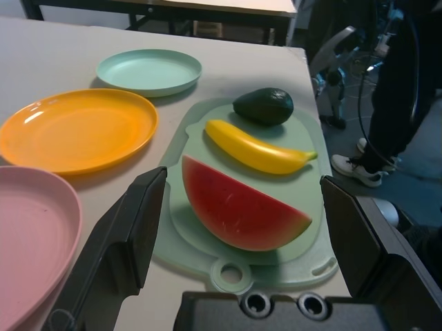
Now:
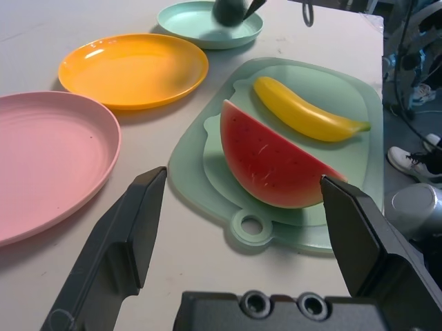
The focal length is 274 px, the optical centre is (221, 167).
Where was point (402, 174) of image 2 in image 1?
[347, 178]
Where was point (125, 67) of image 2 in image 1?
[71, 128]
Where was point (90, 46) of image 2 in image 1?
[28, 110]
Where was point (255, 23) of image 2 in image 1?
[194, 66]
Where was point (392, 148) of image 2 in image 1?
[334, 156]
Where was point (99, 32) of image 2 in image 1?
[36, 92]
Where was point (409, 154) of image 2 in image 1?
[348, 159]
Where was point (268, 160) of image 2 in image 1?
[236, 208]
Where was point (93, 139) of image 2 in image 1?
[48, 213]
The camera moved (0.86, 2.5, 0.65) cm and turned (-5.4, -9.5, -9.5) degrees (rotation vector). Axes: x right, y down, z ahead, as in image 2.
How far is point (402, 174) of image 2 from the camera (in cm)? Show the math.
Match in image 1: (347, 178)
Lens distortion: small
Corrected for the turn = (347, 178) rotated by (5.4, 9.5, 9.5) degrees = (405, 179)
Disparity in y = 179 - 174 = 5 px, too small to triangulate
Depth ≈ 140.2 cm
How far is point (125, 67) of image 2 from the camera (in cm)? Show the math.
Match in image 1: (71, 128)
Lens distortion: small
Corrected for the turn = (71, 128) rotated by (5.4, 9.5, 9.5) degrees = (133, 85)
Disparity in y = 85 - 67 = 18 px
Pixels from centre = 85 - 167 = -82 px
Depth = (focal length × move down - pixels from centre × move ahead) / disparity = (274 × 2.5 - (-82) × 0.65) / 18 = (685 - (-53.3)) / 18 = 738.3 / 18 = 41.0 cm
